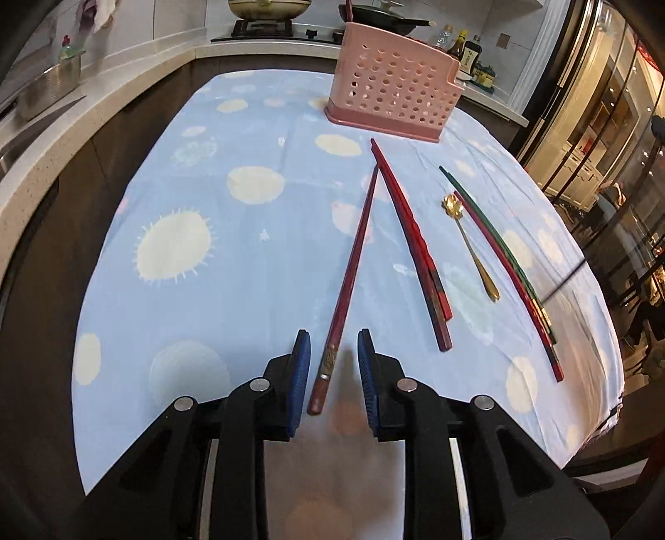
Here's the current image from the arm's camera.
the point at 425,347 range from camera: 0.152m
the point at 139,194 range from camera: 0.174m
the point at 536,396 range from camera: 0.141m
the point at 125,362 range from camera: 0.105m
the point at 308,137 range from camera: 0.264m
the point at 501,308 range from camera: 0.184m
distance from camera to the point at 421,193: 0.246m
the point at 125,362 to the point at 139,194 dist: 0.149m
